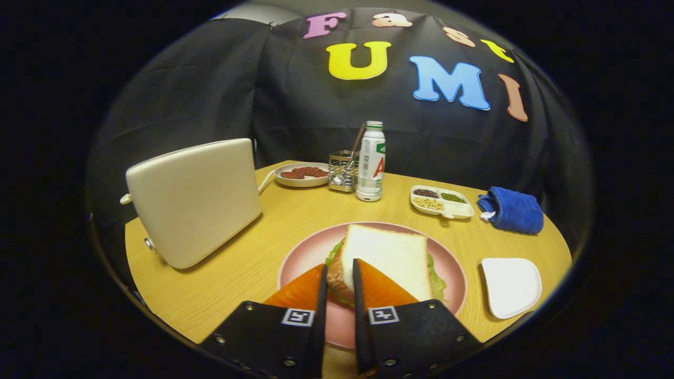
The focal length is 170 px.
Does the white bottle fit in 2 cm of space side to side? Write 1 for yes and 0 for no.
0
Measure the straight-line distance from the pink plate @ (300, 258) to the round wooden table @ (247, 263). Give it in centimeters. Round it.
Roughly 8 cm.
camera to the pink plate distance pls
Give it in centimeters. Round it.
Roughly 20 cm.
